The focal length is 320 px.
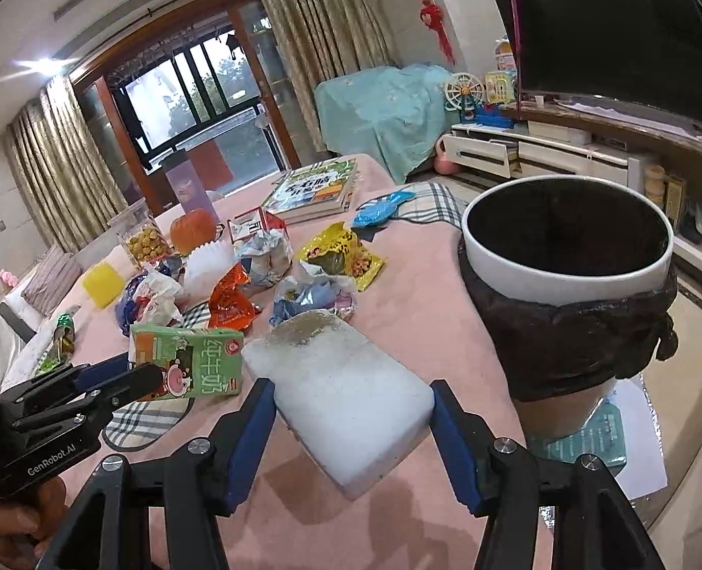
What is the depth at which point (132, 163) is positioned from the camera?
212.3 cm

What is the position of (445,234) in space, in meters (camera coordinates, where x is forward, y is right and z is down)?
(0.296, 0.092, -0.050)

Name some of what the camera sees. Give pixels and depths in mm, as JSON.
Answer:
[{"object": "white-rimmed trash bin", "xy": [567, 254], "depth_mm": 308}, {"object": "book", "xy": [314, 188], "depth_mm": 496}, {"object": "white foam block", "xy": [343, 392], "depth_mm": 104}, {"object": "yellow snack bag", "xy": [343, 254], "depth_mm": 258}]

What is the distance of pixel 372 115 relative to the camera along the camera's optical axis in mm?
1721

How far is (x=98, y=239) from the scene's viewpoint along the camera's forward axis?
199.5cm

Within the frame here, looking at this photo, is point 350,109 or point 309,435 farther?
point 350,109

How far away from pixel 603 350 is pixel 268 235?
1.021ft

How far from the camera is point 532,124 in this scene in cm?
110.4

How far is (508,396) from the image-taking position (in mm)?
160

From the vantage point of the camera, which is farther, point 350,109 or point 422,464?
point 350,109

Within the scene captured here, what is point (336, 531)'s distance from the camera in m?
0.12

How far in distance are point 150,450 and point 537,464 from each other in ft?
0.82

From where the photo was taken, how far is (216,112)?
326.6 cm

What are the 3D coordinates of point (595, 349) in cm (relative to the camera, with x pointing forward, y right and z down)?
(15.5, 15.9, 3.9)

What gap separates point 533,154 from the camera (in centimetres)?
114.5

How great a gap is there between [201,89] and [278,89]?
1608mm

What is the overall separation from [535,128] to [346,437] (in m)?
1.50

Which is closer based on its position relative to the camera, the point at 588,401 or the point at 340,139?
the point at 588,401
